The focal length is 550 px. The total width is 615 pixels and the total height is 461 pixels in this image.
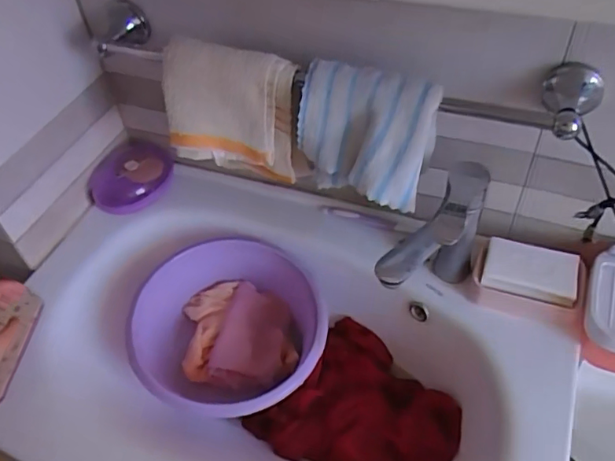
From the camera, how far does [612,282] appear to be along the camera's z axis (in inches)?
25.11

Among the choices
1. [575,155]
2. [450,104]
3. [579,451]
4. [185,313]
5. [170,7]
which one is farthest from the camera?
[579,451]

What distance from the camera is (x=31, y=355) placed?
0.71 meters

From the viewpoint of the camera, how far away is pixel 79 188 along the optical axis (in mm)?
818

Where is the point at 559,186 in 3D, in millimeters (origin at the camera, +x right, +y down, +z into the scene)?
(298, -52, 652)

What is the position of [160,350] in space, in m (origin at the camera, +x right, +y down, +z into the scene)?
(-0.213, 0.174, 0.803)

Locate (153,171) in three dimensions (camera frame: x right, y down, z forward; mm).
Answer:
(-232, -89, 832)

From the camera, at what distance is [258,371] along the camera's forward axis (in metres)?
0.74

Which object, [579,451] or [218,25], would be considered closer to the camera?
[218,25]

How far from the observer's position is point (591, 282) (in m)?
0.64

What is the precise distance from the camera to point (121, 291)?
2.557 ft

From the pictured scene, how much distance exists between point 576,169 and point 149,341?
0.60m

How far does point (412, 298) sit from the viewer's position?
0.72 m

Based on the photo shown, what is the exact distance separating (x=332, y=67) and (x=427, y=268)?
0.969 ft

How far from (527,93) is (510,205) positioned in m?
0.18

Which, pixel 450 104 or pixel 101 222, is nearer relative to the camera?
pixel 450 104

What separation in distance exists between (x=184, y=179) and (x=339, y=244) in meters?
0.29

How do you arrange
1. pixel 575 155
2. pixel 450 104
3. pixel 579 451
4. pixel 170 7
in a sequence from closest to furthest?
pixel 450 104
pixel 575 155
pixel 170 7
pixel 579 451

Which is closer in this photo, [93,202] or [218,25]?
[218,25]

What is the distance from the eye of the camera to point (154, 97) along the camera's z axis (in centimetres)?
79.1

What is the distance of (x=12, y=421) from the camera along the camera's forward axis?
0.63 m

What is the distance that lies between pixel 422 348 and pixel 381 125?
329 mm

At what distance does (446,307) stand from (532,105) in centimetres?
27.4
